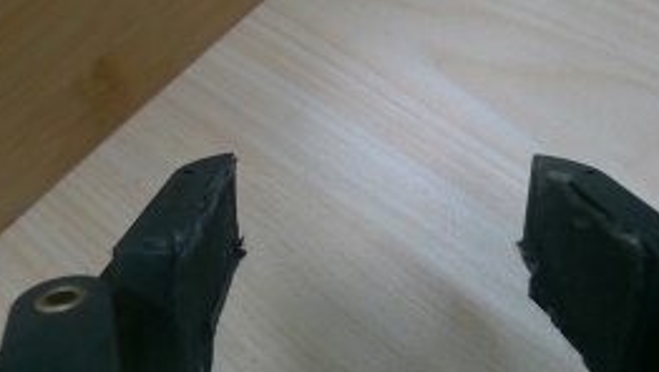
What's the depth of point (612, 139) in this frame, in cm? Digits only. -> 14.1
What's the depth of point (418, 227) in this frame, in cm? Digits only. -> 13.3
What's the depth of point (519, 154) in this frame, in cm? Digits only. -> 14.0
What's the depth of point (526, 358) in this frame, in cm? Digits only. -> 11.8
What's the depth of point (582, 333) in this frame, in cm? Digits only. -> 8.2
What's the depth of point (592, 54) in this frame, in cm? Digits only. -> 15.4
